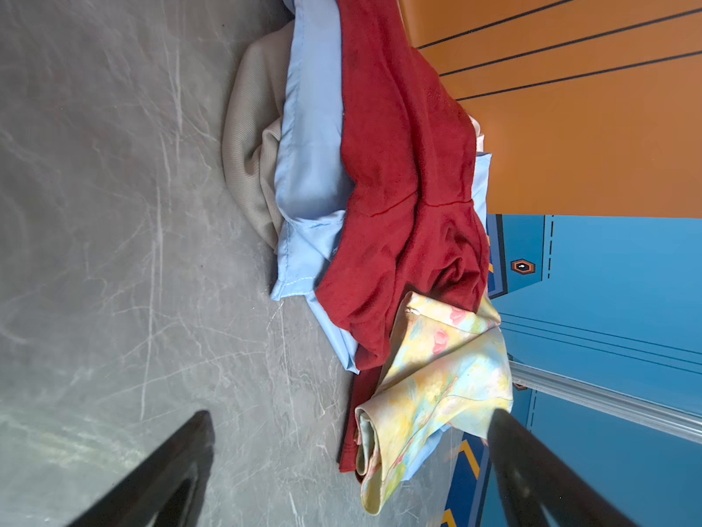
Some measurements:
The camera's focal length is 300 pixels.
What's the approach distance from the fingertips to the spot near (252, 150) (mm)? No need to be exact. 130 millimetres or so.
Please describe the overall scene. A pile of fabric items in red, light blue, beige and a multicoloured pastel pattern lies on a scuffed grey surface. Orange and blue panels with dark lines stand beside the pile, and a metallic bar runs across the blue area. Dark gripper fingers are visible at the lower edge of the view.
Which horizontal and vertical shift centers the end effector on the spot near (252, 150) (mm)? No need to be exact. Shift it 61 millimetres to the left and 62 millimetres up.
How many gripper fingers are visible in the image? Two fingers.
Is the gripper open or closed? The gripper is open, with its two fingers spread apart.
